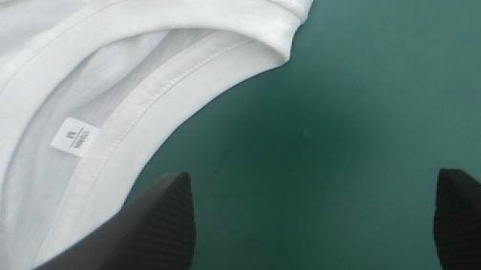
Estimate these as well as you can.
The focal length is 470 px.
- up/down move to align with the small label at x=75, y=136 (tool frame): Down by 3 cm.
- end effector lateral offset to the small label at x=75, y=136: Left by 11 cm.
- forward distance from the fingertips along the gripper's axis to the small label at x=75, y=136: 10 cm.
